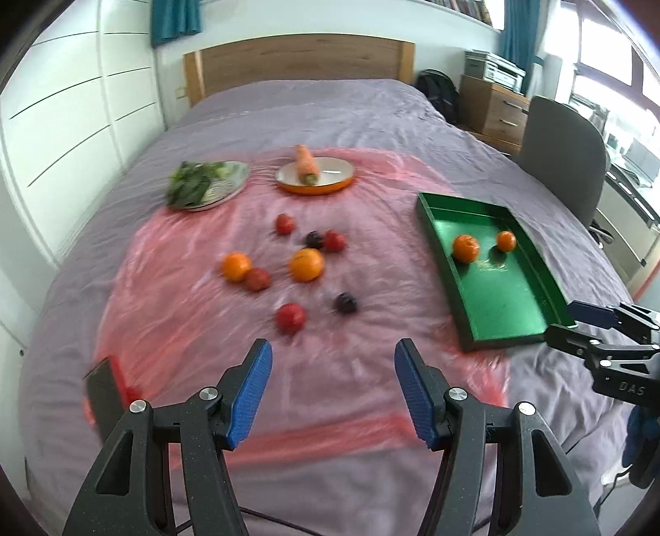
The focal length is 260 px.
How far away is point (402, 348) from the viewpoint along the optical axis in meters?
0.104

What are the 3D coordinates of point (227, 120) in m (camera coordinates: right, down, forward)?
(-0.460, -0.673, 0.944)

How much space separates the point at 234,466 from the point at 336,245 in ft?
1.011

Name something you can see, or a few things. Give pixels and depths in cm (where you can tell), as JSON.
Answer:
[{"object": "orange-rimmed dish", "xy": [330, 186], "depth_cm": 48.2}, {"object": "pink plastic sheet", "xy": [185, 322], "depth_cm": 28.0}, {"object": "green tray", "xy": [504, 301], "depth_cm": 31.0}, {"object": "carrot", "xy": [307, 164], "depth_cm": 49.2}, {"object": "grey chair", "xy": [562, 164]}]

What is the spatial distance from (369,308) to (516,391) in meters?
0.217

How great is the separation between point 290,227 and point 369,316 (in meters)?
0.193

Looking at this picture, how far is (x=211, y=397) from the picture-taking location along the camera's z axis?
7.0 cm

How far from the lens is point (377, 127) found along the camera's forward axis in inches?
32.98

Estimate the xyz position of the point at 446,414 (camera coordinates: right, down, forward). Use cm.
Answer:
(3.7, 4.7, 6.5)

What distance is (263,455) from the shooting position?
18.5 centimetres

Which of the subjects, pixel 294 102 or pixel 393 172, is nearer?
pixel 393 172

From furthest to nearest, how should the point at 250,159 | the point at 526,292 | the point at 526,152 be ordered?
the point at 526,152 > the point at 250,159 > the point at 526,292

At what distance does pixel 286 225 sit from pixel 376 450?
0.331 meters

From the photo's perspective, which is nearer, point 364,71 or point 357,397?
point 357,397

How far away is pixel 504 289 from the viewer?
325 mm

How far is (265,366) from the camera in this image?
107 mm

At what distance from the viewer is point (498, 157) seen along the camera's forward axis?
0.740 meters

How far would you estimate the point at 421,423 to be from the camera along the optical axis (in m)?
0.071
